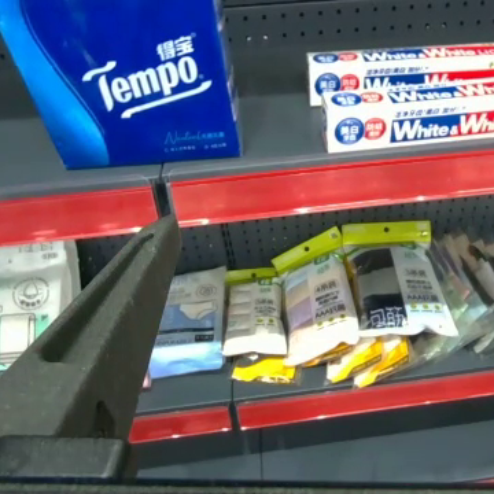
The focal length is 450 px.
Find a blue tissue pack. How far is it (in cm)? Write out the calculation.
Position in the image: (121, 61)
Edges: (26, 85), (230, 71)
Apparent span = sqrt((230 - 26)^2 + (85 - 71)^2) = 204 px
Actual span: about 16.1 cm
Depth = focal length * actual span / apparent span = 450 * 16.1 / 204 = 35.5 cm
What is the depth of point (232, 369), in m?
0.718
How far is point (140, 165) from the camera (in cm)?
40.8
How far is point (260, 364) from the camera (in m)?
0.717
